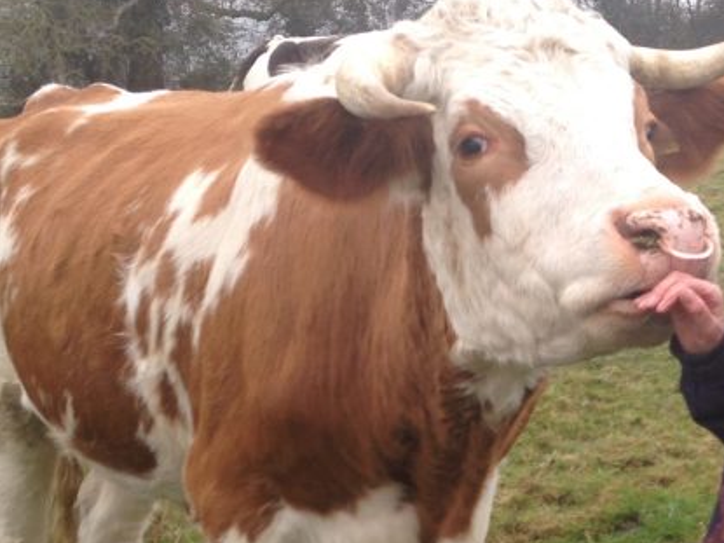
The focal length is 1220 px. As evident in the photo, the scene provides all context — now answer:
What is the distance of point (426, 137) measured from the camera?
273cm

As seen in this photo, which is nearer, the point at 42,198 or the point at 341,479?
the point at 341,479

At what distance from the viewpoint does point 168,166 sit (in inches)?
146

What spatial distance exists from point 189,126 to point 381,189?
134 centimetres

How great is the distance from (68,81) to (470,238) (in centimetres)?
2198

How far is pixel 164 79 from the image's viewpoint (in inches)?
991

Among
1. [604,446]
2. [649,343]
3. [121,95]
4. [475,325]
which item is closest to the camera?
[649,343]

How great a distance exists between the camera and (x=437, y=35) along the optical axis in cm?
276

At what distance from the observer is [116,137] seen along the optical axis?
14.1 ft

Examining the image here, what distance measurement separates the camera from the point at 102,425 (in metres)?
3.64

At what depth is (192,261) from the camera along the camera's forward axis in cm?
331

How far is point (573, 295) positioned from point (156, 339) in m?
1.51

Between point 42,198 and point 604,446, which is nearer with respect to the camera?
point 42,198

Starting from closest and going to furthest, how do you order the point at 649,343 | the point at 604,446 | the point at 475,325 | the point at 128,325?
the point at 649,343 < the point at 475,325 < the point at 128,325 < the point at 604,446

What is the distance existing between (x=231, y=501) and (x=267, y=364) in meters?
0.35

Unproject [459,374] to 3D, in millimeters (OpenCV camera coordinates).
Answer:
(218, 229, 2713)

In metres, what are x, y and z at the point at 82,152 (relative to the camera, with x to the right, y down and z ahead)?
(-0.90, -0.38, 4.28)

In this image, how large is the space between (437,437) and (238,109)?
56.3 inches

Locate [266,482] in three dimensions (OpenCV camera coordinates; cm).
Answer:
(-22, 50, 292)

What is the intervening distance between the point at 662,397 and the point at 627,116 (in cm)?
469

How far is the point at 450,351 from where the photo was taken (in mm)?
2699

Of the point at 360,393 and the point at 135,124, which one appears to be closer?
the point at 360,393

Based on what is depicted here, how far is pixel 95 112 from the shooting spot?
15.1 feet
